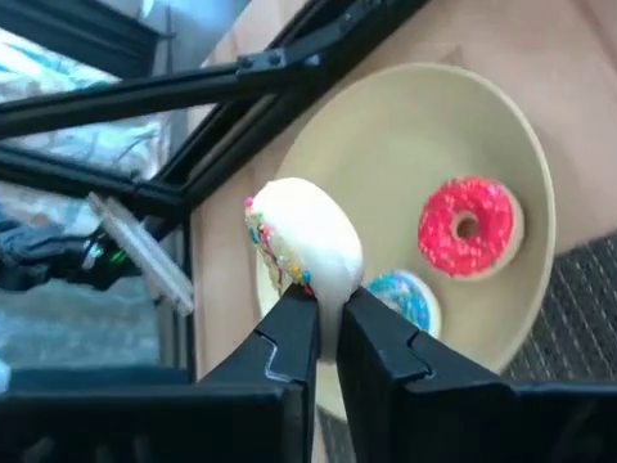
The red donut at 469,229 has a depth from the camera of 20 centimetres.
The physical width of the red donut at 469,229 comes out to 5 centimetres.
